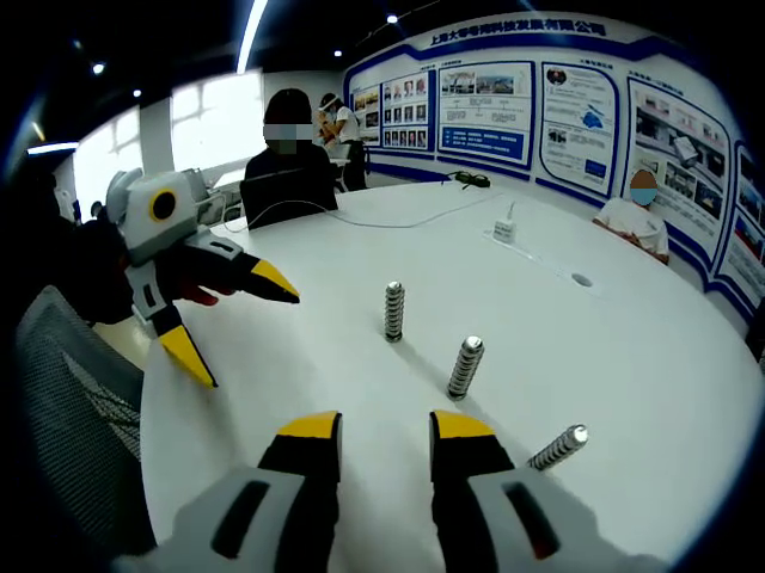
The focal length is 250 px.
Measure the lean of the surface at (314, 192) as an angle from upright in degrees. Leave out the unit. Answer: 9
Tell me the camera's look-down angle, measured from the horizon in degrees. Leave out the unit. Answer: 33
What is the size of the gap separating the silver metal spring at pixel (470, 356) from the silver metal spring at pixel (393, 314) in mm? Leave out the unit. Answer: 67
